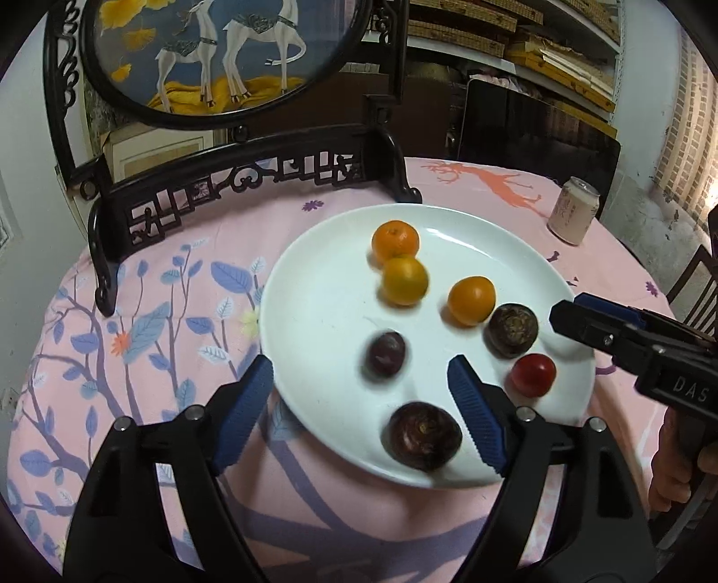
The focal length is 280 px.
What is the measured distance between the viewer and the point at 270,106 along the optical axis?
23.3cm

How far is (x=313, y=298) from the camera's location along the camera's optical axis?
208 mm

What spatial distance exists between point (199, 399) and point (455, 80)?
124.8cm

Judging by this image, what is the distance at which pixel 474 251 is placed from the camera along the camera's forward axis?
0.857 feet

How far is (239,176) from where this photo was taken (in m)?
0.274

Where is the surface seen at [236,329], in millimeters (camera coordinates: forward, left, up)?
(191, 92, -34)

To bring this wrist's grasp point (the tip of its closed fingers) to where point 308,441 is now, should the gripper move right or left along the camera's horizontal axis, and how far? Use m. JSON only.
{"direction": "left", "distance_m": 0.029}

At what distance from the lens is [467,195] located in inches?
15.00

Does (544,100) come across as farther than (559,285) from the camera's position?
Yes

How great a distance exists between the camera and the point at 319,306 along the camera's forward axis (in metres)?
0.206

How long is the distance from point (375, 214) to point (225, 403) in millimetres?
224

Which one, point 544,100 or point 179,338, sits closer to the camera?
point 179,338

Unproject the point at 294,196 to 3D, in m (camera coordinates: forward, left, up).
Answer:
(0.334, 0.082, 0.112)

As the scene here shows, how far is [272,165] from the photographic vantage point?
11.28 inches

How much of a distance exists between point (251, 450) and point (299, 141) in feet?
0.967

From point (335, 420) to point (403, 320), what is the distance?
0.314 ft

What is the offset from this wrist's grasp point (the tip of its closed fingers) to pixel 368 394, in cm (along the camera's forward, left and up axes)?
(3.1, -0.6, -3.3)

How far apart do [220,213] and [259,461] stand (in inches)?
10.90

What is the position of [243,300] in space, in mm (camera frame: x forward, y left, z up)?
(211, 94, -13)

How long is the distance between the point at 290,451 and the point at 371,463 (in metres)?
0.057

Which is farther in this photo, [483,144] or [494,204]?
[483,144]

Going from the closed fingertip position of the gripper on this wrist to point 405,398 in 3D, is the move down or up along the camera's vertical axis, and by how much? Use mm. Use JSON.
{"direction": "down", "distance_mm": 37}

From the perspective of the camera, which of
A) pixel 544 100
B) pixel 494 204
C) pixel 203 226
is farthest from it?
pixel 544 100

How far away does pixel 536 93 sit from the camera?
866 mm

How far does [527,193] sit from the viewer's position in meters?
0.428

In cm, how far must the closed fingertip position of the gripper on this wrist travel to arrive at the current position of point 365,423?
4.8

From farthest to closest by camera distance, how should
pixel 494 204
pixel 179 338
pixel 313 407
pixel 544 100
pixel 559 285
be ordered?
pixel 544 100 > pixel 494 204 > pixel 559 285 > pixel 179 338 > pixel 313 407
